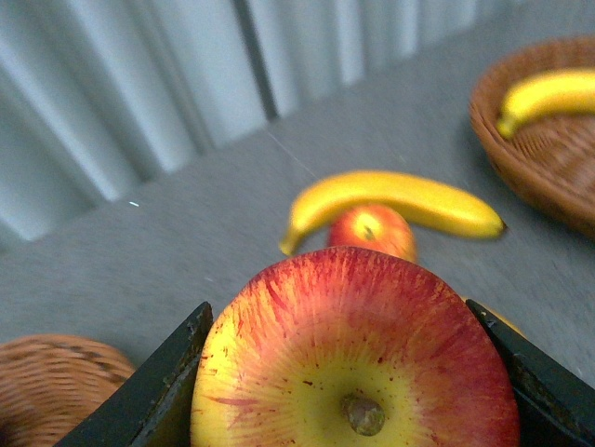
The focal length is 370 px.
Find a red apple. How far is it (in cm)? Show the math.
Position in the image: (354, 326)
Opposite edges: (204, 346), (494, 346)
Span in pixels = 494 - 204 = 290 px
Real span ≈ 5.8 cm
Depth = focal length · real span / span in pixels = 370 · 5.8 / 290 = 7.4 cm
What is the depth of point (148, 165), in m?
0.500
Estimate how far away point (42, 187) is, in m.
0.441
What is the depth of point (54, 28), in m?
0.373
